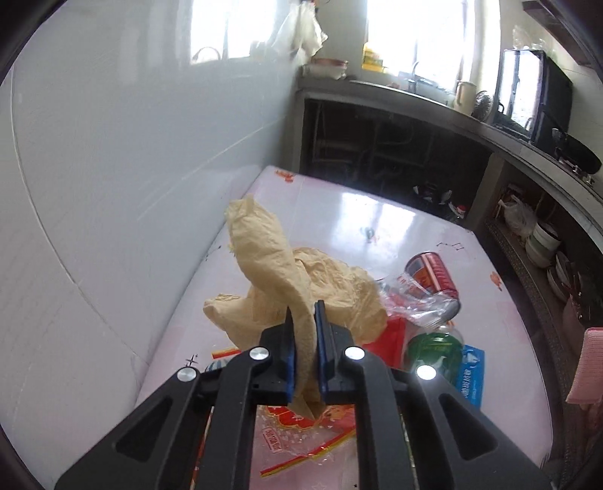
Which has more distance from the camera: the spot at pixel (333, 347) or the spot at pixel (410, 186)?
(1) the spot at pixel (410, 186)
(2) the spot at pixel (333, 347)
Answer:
1
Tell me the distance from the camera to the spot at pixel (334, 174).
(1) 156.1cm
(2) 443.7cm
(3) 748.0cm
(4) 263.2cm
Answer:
1
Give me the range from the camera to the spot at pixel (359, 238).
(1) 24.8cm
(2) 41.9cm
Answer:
2
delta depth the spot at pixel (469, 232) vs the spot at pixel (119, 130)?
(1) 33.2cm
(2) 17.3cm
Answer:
1
